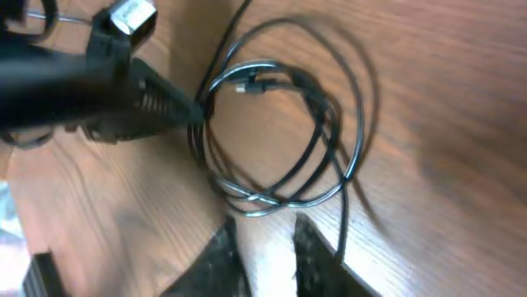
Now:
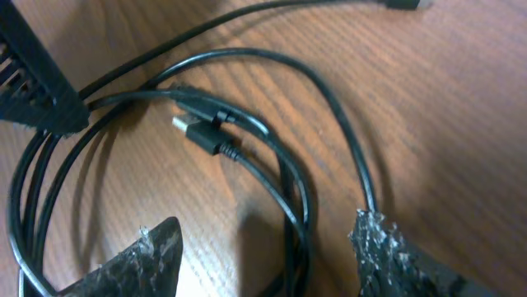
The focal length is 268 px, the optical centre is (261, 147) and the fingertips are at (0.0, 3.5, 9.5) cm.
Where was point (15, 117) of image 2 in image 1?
[177, 124]
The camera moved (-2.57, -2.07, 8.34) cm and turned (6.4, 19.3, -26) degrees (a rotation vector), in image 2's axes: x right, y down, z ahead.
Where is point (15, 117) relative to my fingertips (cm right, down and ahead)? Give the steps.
Match in image 1: (177, 124)
Lens distortion: small
Without the rotation = (177, 124) rotated by (-6.4, -19.3, 26) degrees = (83, 89)
Disparity in x = 83 − 15 = 68 px
Pixels from centre = 83 − 261 = -178 px
Depth = (focal length × move right − pixels from centre × move ahead) / disparity = (268 × (-2.57) − (-178) × 8.34) / 68 = (-688.76 − (-1484.52)) / 68 = 795.76 / 68 = 11.7 cm
Right of the camera ≈ -10.9 cm
Down from the camera ≈ -1.3 cm
From the fingertips = (right, down, depth) − fingertips = (-10.9, -1.3, 11.7) − (0.0, 3.5, 9.5) = (-10.9, -4.8, 2.2) cm
Would the fingertips close on that exact spot? no
